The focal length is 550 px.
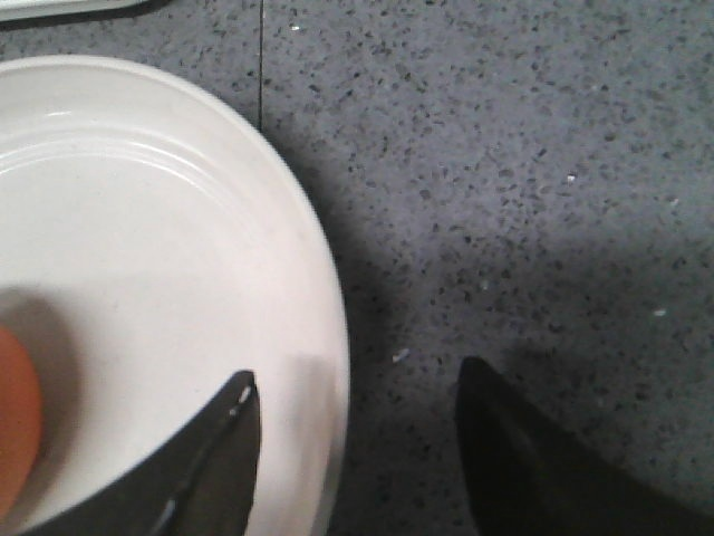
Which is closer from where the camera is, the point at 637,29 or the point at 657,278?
the point at 657,278

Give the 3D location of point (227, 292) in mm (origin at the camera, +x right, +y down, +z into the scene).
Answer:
(-36, 10, 157)

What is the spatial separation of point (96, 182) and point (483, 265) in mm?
123

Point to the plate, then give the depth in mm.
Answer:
(146, 247), 167 mm

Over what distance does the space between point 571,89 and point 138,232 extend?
139mm

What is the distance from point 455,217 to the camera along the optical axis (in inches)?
6.30

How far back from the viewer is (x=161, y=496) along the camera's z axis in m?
0.070

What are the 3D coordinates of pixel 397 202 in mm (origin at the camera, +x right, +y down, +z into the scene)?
(13, -16, 164)

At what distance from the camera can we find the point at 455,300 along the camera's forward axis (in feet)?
0.498

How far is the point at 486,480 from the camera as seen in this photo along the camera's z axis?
9.4 centimetres

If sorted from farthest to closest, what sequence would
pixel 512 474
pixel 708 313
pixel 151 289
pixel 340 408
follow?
1. pixel 151 289
2. pixel 708 313
3. pixel 340 408
4. pixel 512 474

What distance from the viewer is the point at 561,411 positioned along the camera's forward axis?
13.8 cm

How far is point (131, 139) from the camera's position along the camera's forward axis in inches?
6.81

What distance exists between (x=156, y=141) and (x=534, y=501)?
0.146 m

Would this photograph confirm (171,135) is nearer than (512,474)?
No

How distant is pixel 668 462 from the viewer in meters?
0.131

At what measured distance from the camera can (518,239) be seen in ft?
0.508

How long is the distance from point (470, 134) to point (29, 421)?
0.144 metres
